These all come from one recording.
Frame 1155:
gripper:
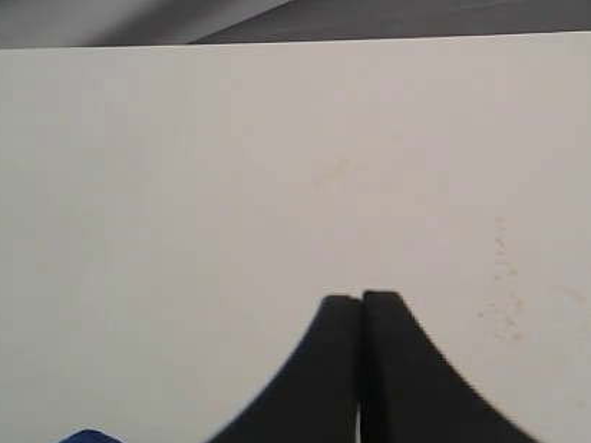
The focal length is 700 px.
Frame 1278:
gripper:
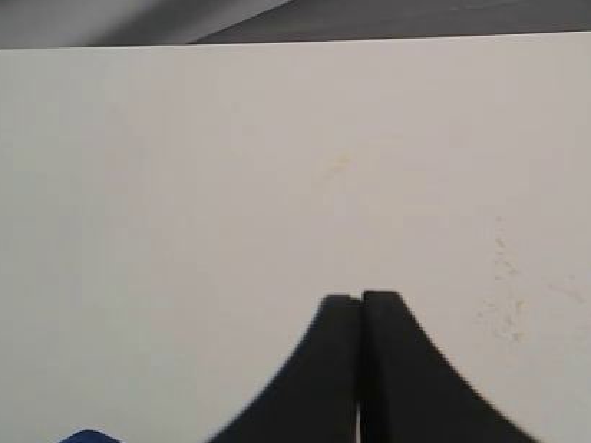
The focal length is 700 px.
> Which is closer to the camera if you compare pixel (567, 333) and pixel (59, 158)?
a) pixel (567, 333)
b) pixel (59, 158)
a)
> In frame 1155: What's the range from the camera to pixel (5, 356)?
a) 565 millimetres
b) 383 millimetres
b)
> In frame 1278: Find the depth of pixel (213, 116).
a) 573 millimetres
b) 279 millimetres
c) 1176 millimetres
a)
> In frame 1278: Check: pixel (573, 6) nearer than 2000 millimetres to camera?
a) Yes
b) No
a)
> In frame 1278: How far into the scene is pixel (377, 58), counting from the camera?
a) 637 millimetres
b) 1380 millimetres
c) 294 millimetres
a)
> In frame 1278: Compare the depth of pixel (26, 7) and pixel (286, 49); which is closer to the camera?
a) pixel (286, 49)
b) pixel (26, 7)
a)
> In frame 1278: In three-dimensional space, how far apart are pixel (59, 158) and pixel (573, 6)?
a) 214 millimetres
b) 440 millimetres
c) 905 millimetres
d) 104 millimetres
c)
